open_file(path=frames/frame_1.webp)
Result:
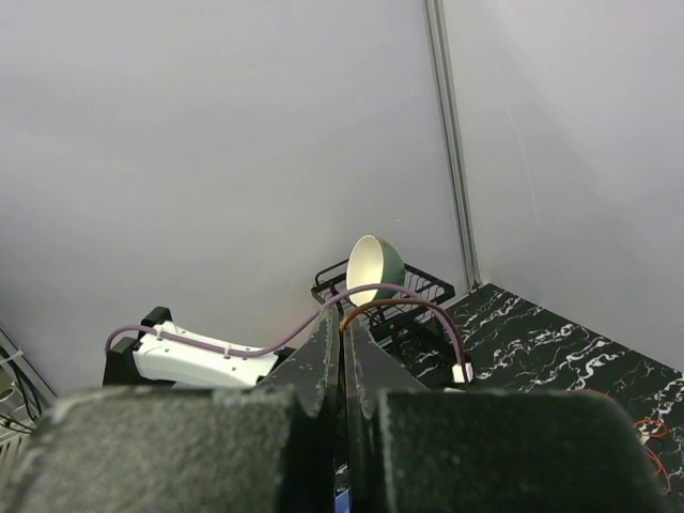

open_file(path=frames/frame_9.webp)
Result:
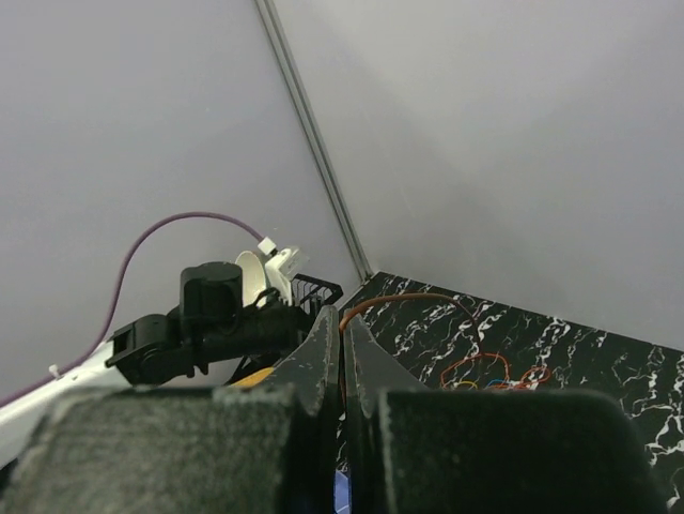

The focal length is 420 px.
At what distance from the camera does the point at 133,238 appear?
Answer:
0.797 meters
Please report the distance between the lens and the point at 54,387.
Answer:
0.439 meters
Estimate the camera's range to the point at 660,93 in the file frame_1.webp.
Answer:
0.607 meters
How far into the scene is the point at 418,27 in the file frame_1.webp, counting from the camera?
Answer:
0.908 meters
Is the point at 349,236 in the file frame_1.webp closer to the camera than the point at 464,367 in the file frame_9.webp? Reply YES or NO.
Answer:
NO
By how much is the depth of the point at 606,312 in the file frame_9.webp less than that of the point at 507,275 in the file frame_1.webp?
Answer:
0.322 meters
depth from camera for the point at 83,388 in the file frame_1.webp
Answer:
0.831 meters
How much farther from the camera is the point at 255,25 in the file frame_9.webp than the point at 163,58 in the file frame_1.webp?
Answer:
0.162 meters
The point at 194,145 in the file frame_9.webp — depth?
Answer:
0.842 meters
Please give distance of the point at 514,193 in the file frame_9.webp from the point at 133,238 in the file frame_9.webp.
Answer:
0.719 meters
